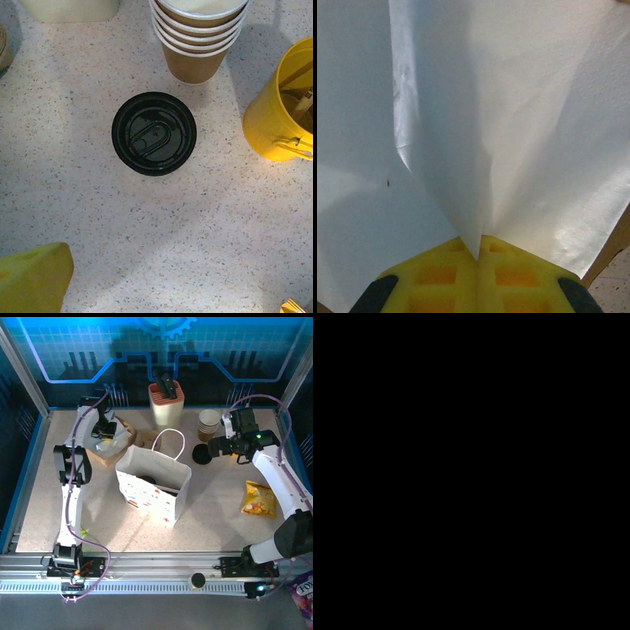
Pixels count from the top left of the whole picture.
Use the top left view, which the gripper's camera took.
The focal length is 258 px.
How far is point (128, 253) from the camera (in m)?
0.290
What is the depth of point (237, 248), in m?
0.298
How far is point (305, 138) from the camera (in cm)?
21.7
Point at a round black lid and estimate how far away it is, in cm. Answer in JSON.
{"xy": [155, 132], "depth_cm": 28.9}
